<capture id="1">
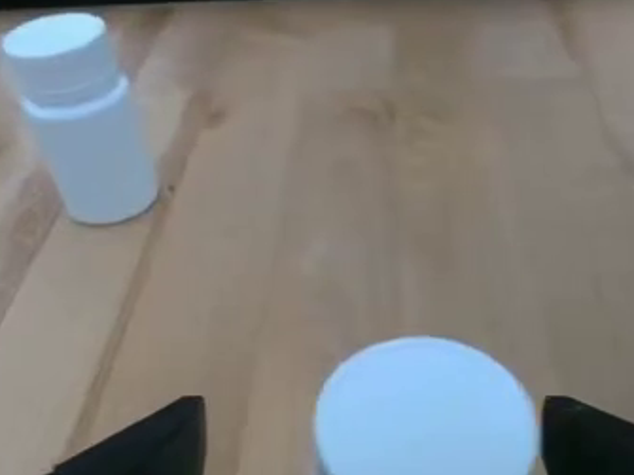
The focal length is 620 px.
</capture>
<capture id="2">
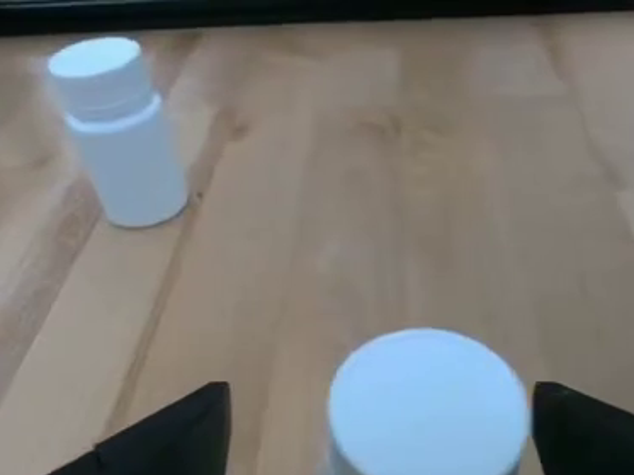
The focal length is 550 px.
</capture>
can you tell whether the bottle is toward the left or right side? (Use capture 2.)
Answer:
Left
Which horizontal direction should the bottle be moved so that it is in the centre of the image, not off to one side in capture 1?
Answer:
Right
